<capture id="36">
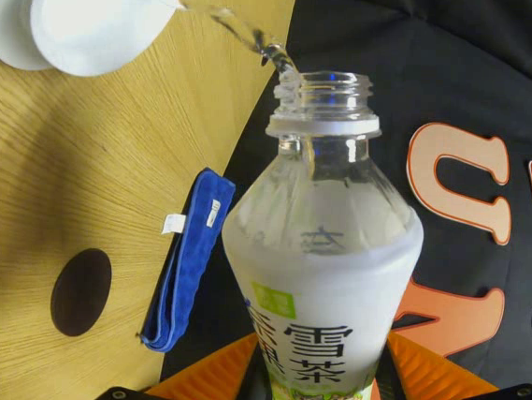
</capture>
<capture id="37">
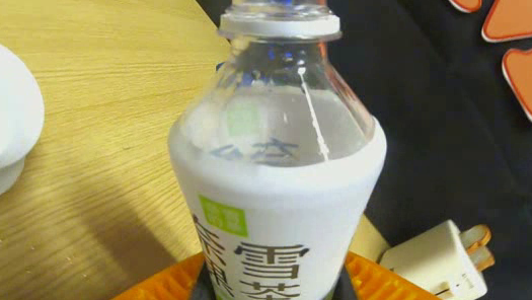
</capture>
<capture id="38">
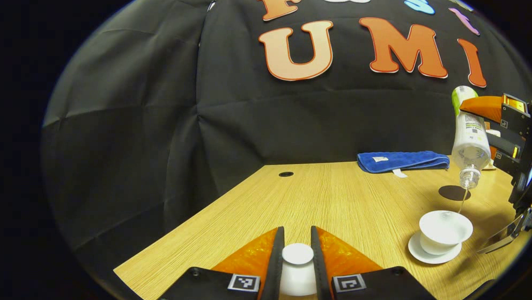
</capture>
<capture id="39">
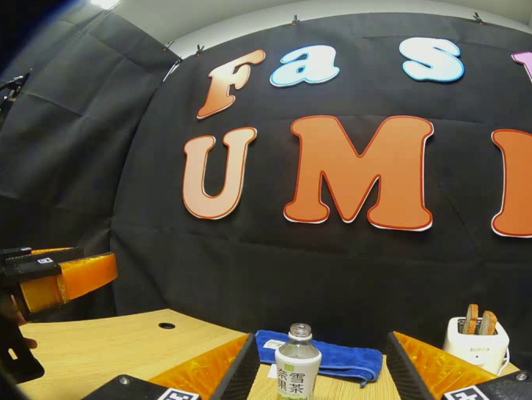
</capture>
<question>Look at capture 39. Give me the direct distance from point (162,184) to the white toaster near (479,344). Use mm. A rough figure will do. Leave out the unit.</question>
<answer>1037</answer>
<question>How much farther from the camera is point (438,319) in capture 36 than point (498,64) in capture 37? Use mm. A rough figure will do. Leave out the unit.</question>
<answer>84</answer>
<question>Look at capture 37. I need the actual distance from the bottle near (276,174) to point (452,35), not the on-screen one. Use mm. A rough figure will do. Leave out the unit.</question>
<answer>519</answer>
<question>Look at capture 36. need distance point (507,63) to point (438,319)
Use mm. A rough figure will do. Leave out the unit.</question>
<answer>862</answer>
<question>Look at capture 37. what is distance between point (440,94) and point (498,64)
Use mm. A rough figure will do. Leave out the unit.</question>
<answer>123</answer>
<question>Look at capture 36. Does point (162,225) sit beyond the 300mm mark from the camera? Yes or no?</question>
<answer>Yes</answer>
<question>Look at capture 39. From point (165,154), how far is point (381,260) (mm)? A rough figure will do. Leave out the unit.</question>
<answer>861</answer>
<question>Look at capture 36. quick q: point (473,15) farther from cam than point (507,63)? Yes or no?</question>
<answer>No</answer>
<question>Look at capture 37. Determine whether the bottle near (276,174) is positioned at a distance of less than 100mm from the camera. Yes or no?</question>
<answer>Yes</answer>
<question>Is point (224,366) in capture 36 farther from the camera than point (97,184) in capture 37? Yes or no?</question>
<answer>No</answer>
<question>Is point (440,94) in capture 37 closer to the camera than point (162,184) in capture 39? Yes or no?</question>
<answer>Yes</answer>
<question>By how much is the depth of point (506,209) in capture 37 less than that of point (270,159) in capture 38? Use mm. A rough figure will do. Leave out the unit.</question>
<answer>279</answer>
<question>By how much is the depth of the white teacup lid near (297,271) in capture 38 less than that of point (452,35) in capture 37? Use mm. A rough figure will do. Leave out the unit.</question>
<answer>351</answer>
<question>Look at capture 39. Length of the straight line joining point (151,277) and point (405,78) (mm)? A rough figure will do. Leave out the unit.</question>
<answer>1101</answer>
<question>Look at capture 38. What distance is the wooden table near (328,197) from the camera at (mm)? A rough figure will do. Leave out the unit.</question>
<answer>390</answer>
